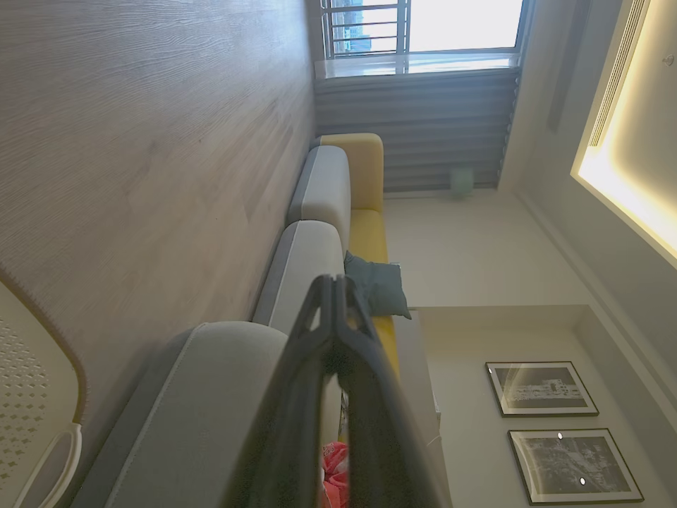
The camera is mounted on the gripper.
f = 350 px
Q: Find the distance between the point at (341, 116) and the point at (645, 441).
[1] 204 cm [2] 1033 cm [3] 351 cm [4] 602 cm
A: [3] 351 cm
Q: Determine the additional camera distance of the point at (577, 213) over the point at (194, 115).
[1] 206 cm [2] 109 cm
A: [1] 206 cm
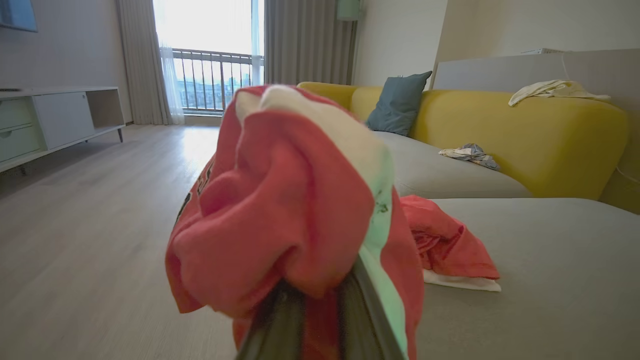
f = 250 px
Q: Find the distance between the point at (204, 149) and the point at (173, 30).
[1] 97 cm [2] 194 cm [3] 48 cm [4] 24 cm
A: [2] 194 cm
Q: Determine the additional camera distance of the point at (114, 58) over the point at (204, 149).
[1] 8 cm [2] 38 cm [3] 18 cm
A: [2] 38 cm
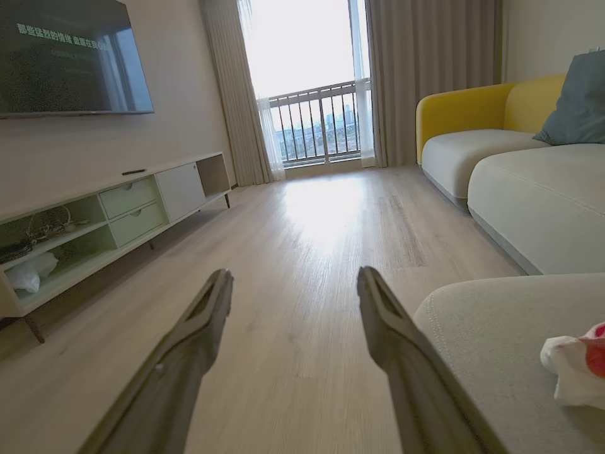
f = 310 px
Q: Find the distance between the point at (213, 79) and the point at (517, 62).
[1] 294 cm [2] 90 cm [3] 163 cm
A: [1] 294 cm
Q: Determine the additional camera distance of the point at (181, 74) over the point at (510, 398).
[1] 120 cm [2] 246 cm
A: [2] 246 cm
